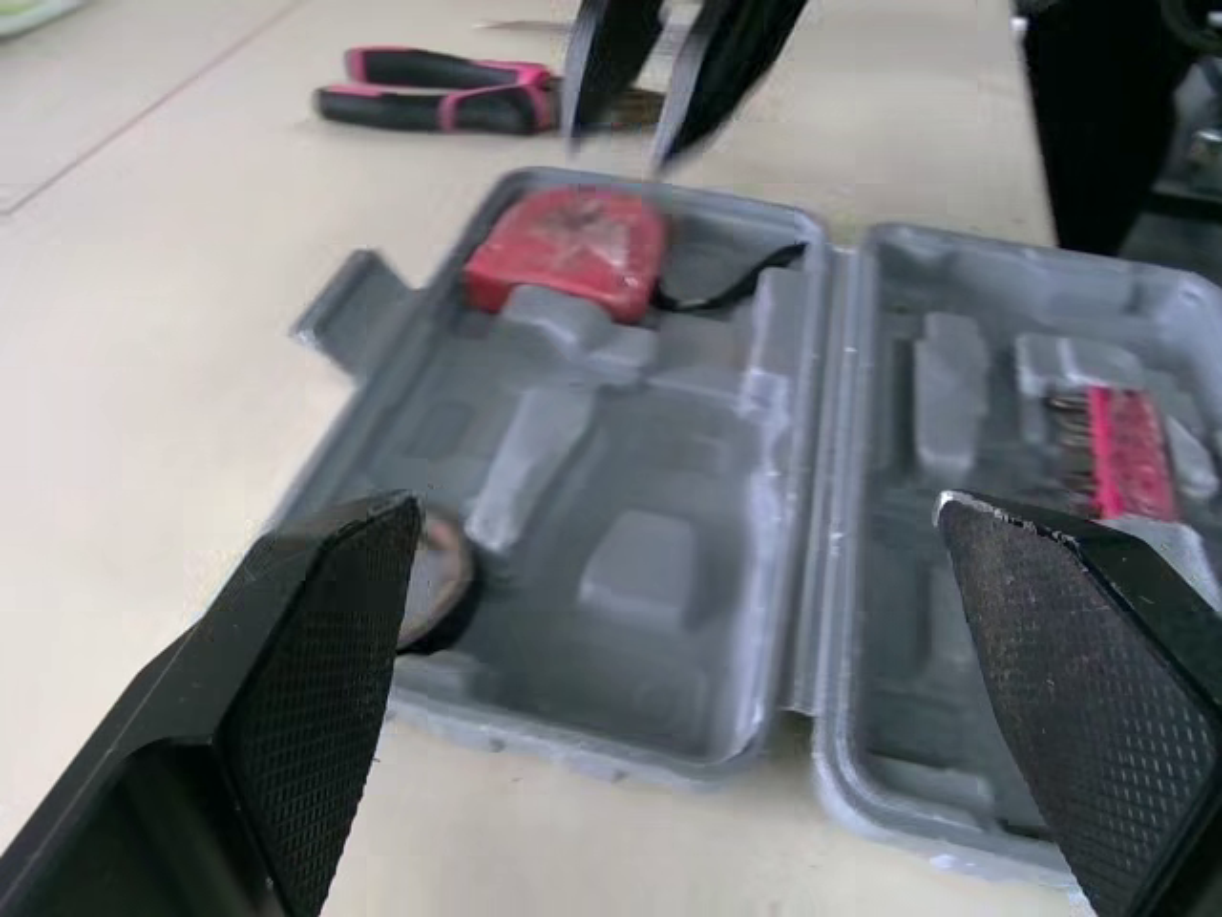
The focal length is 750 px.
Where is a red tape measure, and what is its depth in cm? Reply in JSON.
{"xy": [568, 247], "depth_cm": 24.4}
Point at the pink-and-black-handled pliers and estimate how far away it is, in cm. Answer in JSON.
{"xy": [428, 92], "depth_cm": 34.5}
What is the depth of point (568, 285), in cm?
23.5
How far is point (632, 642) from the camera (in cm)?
17.2
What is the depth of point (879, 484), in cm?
19.3
